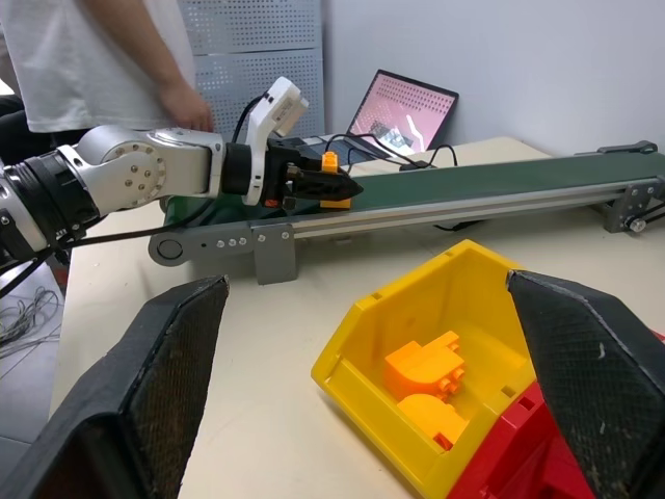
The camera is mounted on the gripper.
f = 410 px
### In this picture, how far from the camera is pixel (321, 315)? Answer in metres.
0.393 m or so.

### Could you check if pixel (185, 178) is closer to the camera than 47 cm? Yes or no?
Yes

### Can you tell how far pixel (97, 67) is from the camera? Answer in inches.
30.1 in from the camera.

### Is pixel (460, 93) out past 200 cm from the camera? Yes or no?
No

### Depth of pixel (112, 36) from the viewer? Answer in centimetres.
Looks like 73.7 cm.

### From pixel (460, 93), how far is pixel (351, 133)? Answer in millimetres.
Straight line: 370 mm.

